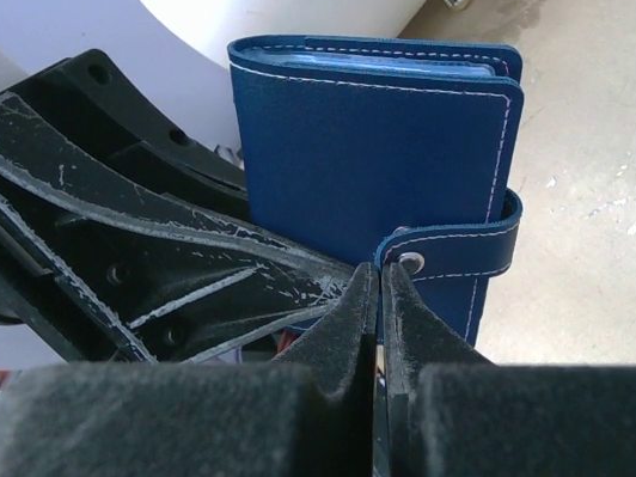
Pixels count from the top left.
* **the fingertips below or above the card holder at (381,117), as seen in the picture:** Below.
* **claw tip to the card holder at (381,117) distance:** 4 centimeters.
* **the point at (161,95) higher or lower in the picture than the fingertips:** Higher.
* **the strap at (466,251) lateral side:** Right.
